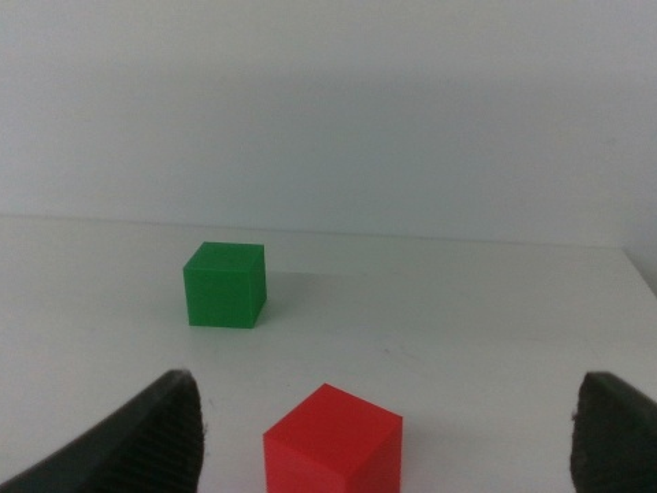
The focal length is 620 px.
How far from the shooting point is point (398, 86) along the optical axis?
59.6cm

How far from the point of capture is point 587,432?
0.111 m

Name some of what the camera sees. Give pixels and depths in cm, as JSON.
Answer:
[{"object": "red cube", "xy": [333, 441], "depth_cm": 28.2}, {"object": "green cube", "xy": [223, 285], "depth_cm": 46.7}]

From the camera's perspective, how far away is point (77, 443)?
0.088m

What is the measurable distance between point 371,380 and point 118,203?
39.8cm

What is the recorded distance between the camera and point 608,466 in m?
0.103

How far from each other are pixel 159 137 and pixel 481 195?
337 millimetres

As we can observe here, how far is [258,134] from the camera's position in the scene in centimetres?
63.4

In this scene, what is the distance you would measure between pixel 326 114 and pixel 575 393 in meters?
0.354

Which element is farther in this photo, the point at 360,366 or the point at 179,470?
the point at 360,366

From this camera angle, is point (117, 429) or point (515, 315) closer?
point (117, 429)

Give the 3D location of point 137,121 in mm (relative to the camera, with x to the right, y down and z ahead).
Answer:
(-196, -129, 645)

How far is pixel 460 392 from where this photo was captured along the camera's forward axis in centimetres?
40.4

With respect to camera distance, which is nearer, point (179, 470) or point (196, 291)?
point (179, 470)

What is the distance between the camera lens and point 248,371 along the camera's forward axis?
42.8 centimetres

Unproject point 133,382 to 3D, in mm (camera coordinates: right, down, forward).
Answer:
(-129, 90, 416)

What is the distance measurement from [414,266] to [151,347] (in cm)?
25.2

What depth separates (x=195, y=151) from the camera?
25.59 inches
